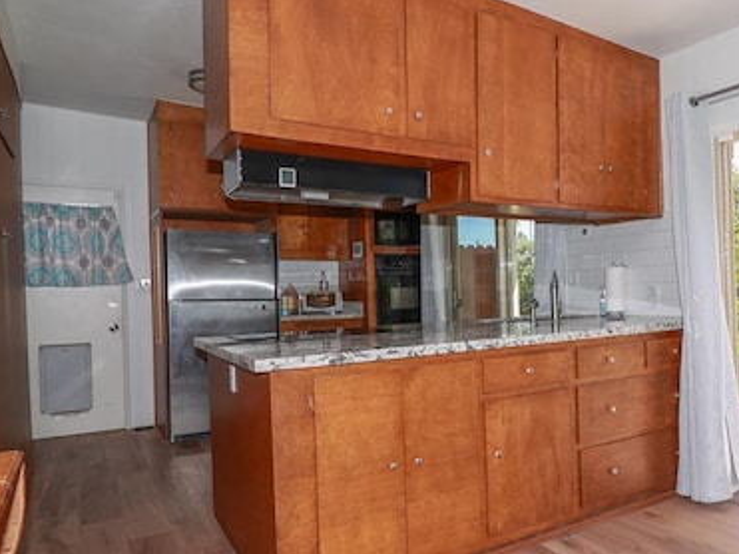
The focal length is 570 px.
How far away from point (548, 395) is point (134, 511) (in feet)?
7.47

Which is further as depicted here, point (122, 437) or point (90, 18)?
point (122, 437)

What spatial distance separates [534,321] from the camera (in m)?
3.24

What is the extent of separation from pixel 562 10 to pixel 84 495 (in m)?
3.70

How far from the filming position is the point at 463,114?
2.57 m

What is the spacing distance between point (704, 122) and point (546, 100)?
0.89 m

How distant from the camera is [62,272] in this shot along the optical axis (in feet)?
16.5

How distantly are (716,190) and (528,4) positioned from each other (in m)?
1.41

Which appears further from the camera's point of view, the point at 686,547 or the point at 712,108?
the point at 712,108

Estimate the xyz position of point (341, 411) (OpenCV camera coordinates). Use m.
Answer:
(-0.08, 0.48, 2.07)

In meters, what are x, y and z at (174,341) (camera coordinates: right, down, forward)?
(-1.42, 0.51, 4.66)

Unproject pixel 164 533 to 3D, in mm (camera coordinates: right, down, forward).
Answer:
(-949, 1235, 2904)

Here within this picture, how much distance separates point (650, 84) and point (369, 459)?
2.70 meters

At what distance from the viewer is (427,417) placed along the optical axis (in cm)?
219

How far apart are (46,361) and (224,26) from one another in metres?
3.75

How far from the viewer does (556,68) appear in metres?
2.86

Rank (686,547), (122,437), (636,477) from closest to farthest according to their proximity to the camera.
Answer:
1. (686,547)
2. (636,477)
3. (122,437)

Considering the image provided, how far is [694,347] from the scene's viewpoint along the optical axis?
2792mm

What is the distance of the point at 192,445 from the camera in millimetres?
4584

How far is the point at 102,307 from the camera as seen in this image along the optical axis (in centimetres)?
514

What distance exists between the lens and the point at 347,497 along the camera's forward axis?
2067 millimetres

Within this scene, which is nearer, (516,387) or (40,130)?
(516,387)

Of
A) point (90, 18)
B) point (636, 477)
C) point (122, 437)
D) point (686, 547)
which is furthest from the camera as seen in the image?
point (122, 437)
